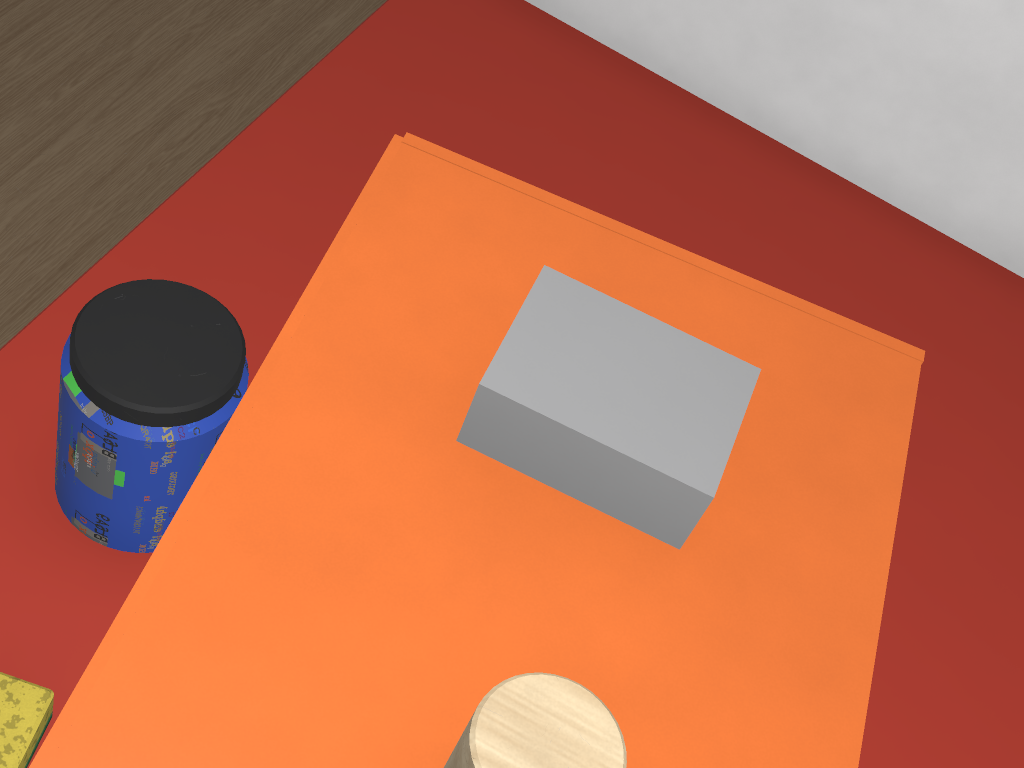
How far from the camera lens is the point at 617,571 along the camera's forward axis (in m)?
0.450

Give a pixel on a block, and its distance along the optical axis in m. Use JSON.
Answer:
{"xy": [611, 407], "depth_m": 0.450}

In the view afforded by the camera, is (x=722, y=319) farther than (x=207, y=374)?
No

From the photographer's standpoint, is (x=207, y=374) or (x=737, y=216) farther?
(x=737, y=216)

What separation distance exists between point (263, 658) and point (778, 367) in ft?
0.703

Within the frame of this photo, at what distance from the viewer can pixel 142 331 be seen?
0.719 m

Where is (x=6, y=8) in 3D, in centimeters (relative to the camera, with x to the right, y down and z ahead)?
(-76.1, -56.5, 225.1)

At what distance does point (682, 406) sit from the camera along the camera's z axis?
0.458 meters

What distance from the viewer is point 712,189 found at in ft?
3.586

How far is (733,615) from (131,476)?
37.5cm

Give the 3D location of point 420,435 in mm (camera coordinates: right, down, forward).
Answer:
(-28, 16, 462)

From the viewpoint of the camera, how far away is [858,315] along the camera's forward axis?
1.051 m

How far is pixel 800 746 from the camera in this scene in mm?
430

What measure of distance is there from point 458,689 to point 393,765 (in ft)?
0.097

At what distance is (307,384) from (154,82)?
1.891 meters

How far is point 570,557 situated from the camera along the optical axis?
1.473ft

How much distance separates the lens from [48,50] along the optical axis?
2220mm

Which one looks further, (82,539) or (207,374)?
(82,539)
